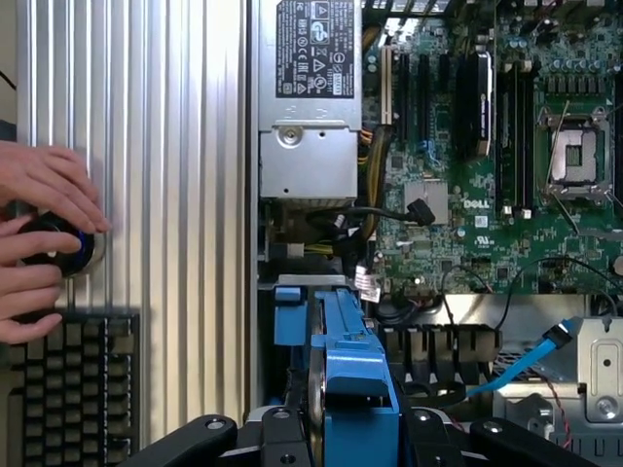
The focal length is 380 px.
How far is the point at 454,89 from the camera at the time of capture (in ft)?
1.299

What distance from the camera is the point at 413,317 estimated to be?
405 mm

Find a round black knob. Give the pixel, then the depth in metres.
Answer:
[56,251], 0.354 metres

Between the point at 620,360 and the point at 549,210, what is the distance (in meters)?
0.155

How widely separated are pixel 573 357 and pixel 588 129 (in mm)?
236

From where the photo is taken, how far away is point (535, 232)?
398mm

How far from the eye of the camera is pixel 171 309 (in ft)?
1.372

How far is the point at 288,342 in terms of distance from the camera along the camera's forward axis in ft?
0.845

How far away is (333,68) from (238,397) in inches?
13.62

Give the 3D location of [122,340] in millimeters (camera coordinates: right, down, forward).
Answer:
(-195, 106, 393)

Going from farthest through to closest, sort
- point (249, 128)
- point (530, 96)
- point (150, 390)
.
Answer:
1. point (150, 390)
2. point (530, 96)
3. point (249, 128)

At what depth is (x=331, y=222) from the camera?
395mm

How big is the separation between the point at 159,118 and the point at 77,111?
91 mm

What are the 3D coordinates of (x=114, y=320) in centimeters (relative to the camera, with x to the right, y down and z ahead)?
(-20.2, 8.5, 39.1)

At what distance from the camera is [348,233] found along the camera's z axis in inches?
14.17

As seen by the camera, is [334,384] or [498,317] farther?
[498,317]

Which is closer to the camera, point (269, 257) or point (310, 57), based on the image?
point (310, 57)

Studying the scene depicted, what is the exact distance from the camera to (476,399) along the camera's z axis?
0.318 metres
